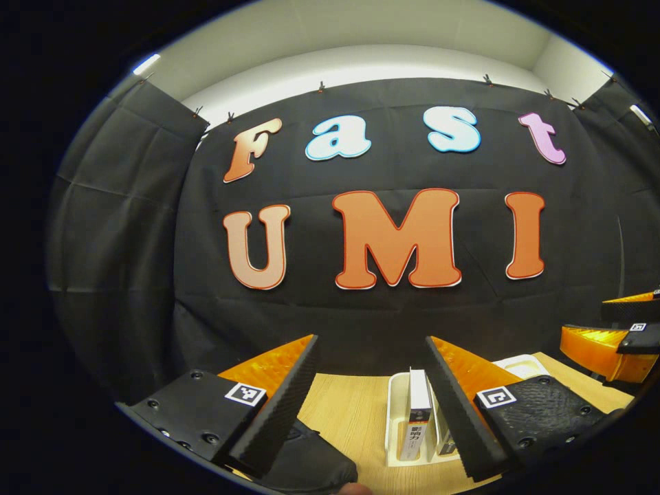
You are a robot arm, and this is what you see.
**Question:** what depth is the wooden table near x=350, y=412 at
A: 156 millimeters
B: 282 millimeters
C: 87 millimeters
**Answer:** B

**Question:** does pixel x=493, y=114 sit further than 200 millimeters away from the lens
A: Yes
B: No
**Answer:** A

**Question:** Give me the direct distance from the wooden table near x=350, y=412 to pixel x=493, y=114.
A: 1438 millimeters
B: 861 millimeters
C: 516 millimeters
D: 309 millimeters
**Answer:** B

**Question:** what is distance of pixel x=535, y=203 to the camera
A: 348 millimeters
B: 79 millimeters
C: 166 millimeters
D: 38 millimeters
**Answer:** A

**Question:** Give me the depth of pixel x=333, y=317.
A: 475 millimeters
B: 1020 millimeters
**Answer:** A

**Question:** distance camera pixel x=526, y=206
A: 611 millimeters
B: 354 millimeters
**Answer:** B

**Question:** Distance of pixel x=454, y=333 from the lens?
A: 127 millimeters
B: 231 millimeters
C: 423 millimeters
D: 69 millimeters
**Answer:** C

